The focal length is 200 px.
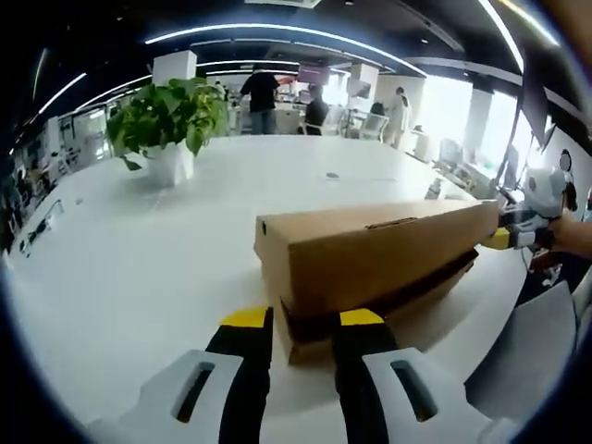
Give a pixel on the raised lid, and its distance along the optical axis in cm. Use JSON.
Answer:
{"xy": [379, 242], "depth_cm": 9.4}

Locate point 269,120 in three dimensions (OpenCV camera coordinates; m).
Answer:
(-0.483, -1.432, 2.534)

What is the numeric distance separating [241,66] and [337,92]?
319.6 cm

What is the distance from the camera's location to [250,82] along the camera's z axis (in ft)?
6.99

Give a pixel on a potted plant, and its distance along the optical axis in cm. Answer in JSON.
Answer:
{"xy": [171, 125], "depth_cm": 33.3}

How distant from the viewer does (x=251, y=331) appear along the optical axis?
80 millimetres

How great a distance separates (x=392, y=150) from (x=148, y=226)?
1.24 metres

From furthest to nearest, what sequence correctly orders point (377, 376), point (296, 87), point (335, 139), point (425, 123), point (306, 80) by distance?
point (296, 87) → point (425, 123) → point (306, 80) → point (335, 139) → point (377, 376)

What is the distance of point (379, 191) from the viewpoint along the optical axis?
1.761ft

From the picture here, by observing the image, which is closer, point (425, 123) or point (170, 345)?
point (170, 345)

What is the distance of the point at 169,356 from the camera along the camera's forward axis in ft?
0.47

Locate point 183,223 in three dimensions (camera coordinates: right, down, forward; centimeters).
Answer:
(-23.6, 0.7, 33.5)

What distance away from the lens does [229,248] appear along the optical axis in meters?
0.30

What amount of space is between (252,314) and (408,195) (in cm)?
57.9

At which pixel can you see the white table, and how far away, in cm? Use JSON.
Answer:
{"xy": [139, 260], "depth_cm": 24.1}

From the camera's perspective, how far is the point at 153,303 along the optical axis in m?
0.19

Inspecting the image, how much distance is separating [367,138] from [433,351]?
320.8cm

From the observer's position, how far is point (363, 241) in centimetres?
9.0

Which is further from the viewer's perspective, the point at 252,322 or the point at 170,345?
the point at 170,345

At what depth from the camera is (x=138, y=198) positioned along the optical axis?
1.277 ft
